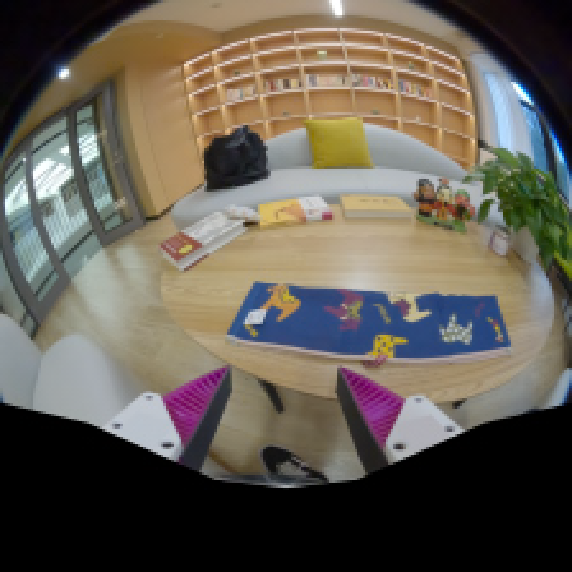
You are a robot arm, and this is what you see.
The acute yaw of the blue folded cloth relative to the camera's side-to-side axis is 12 deg.
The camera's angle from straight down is 49 deg.
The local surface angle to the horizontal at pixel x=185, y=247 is 3 deg.
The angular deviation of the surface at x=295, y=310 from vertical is 90 deg.
